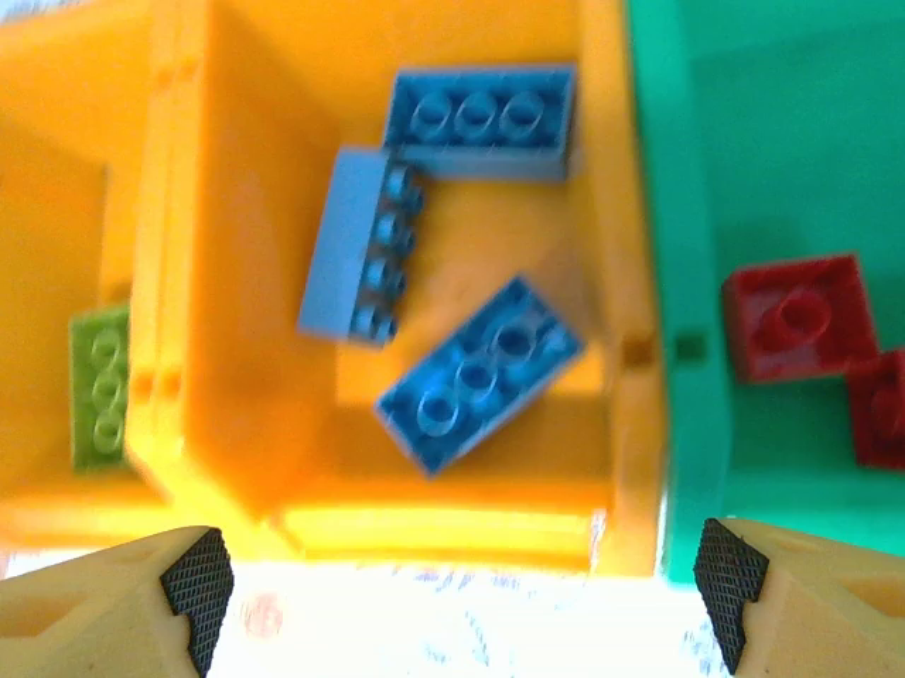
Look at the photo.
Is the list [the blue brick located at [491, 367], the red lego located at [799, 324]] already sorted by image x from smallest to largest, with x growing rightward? yes
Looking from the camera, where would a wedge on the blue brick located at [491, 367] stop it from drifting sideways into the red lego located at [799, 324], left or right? right
